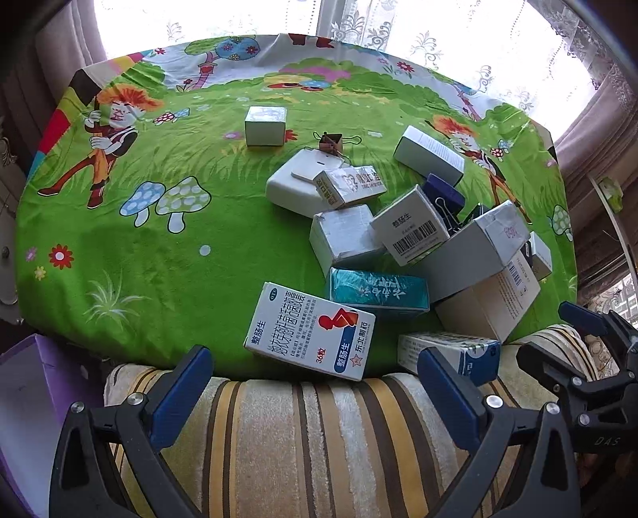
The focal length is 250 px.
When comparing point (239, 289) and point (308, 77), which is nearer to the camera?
point (239, 289)

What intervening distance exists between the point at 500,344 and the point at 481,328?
40 millimetres

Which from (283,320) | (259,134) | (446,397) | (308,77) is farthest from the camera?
(308,77)

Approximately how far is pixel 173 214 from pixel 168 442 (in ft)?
0.643

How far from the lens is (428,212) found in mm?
141

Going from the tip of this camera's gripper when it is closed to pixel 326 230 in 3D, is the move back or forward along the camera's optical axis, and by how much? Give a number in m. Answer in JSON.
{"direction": "forward", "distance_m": 0.037}

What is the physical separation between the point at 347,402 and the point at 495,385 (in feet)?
0.356

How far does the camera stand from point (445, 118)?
36.8cm

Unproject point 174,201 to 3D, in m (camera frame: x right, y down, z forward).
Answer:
(-0.136, -0.071, 0.202)

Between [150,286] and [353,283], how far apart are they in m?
0.158

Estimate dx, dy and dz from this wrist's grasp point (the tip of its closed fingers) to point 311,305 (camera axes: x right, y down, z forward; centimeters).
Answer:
(-0.2, -1.8, 0.8)

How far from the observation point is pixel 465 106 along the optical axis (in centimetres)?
39.8

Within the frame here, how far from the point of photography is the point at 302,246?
0.199 metres

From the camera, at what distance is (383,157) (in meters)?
0.265

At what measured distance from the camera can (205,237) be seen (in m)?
0.191

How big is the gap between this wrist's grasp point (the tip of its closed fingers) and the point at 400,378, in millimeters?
66

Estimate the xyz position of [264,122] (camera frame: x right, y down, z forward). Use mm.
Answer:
(-52, -161, 219)

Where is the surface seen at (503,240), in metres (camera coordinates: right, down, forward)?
(0.116, -0.021, 0.117)

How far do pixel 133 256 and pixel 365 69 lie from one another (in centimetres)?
54.2

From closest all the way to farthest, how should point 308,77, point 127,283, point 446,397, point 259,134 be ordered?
point 446,397, point 127,283, point 259,134, point 308,77

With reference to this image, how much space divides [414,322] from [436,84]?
582 millimetres

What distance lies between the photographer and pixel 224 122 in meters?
0.264

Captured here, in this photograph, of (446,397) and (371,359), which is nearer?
(446,397)

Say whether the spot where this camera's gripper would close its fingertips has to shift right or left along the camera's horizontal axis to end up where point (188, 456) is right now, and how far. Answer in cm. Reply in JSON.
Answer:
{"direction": "left", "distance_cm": 5.8}

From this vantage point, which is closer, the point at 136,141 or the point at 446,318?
the point at 446,318

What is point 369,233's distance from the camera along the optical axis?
0.172 m

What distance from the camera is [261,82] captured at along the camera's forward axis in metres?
0.336
